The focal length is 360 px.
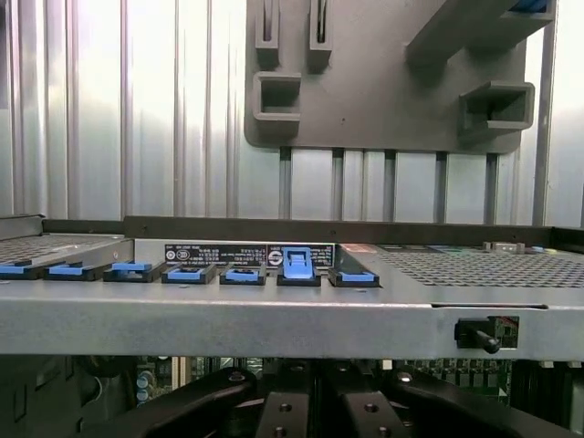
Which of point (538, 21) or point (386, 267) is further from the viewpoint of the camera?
point (538, 21)

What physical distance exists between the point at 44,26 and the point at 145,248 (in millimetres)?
176

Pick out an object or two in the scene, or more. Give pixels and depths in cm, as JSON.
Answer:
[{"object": "tray", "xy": [383, 92], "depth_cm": 26.3}]

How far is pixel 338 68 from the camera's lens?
261mm

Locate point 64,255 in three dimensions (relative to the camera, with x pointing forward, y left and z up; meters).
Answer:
(0.161, 0.103, -0.015)

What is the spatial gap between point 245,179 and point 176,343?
17.8 centimetres

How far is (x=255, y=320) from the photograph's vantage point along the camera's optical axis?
0.104 meters

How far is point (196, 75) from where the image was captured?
26.3 centimetres

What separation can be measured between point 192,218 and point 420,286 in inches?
6.84

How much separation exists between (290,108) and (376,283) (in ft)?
0.556

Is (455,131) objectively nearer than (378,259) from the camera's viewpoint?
No

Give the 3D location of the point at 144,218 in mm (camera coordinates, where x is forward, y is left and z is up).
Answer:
(255, 104, 3)

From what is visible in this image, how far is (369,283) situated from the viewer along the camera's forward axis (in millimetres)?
125

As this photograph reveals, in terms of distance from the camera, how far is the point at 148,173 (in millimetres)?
265

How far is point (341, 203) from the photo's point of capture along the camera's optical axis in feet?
0.895

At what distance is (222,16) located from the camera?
0.261 meters

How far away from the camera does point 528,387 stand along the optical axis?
0.262m

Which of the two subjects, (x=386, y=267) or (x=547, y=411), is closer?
(x=386, y=267)
